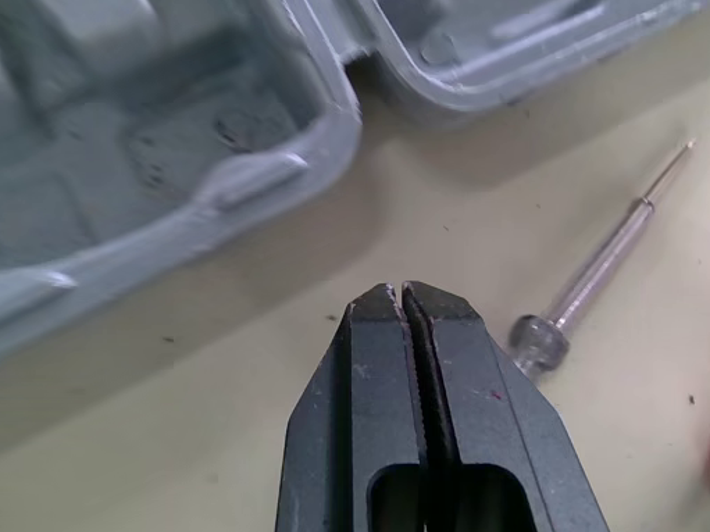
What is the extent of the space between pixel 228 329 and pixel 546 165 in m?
0.077

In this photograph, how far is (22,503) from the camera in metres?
0.095

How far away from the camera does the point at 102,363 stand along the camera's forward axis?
0.099 metres

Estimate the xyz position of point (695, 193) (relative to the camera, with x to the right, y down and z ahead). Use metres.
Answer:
(0.080, -0.017, 0.127)

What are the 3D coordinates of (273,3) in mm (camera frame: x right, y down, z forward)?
(-14, -45, 93)

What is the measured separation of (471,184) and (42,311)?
0.085 metres

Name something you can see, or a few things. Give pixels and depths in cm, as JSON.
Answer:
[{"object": "thin screwdriver", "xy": [602, 259], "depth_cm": 11.9}]

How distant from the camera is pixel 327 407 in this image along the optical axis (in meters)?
0.066

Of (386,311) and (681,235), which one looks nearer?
(386,311)

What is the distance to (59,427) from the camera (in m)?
0.097

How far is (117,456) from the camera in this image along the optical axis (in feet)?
0.326

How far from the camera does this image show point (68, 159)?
0.099 metres

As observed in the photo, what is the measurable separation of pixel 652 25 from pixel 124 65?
113mm

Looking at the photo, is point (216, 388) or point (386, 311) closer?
point (386, 311)

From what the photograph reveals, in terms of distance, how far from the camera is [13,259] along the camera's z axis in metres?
0.095

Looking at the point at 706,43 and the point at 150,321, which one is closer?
the point at 150,321

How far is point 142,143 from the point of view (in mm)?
102

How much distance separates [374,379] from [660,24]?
110 mm
